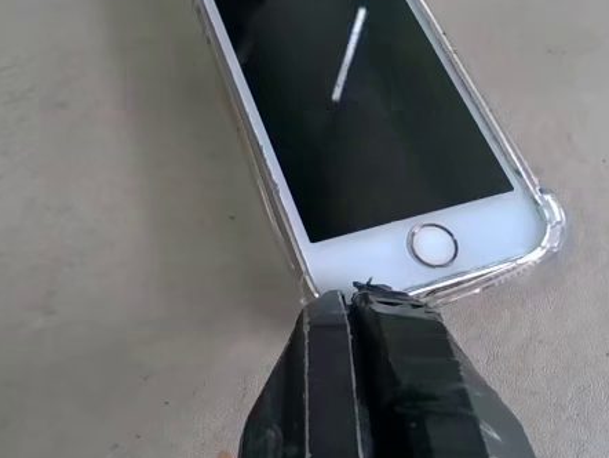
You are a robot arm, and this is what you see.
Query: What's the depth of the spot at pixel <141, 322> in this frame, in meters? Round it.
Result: 0.12 m.
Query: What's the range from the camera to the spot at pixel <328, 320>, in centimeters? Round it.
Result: I'd say 8 cm.
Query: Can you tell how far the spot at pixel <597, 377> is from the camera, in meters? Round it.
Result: Roughly 0.12 m from the viewpoint.
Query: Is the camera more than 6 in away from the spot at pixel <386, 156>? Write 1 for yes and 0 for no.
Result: 0
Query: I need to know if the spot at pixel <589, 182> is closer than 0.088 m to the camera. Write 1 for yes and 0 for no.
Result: 0
